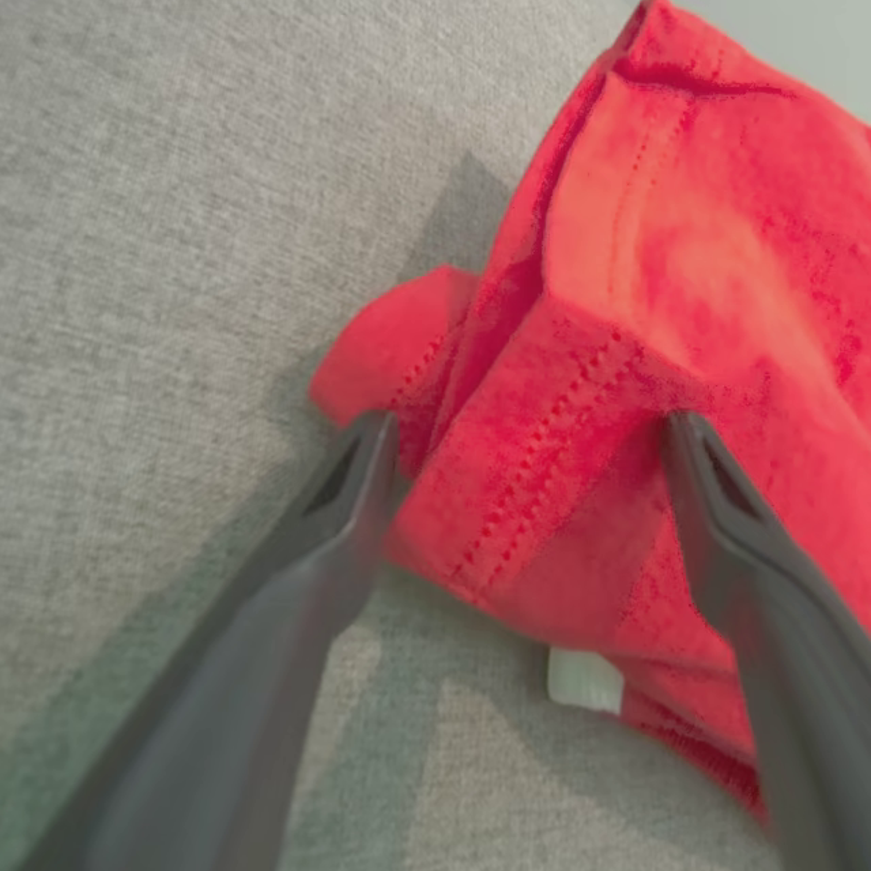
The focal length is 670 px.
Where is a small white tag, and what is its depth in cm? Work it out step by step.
Pixel: (583, 678)
Edges: (546, 674), (623, 687)
Span in the image = √((623 - 546)² + (687 - 674)²) = 78 px
Real span ≈ 1.5 cm
Distance = focal length · real span / span in the image = 670 · 1.5 / 78 = 12.9 cm
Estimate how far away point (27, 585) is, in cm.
8.2
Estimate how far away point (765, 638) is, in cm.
7.5
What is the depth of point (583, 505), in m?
0.112
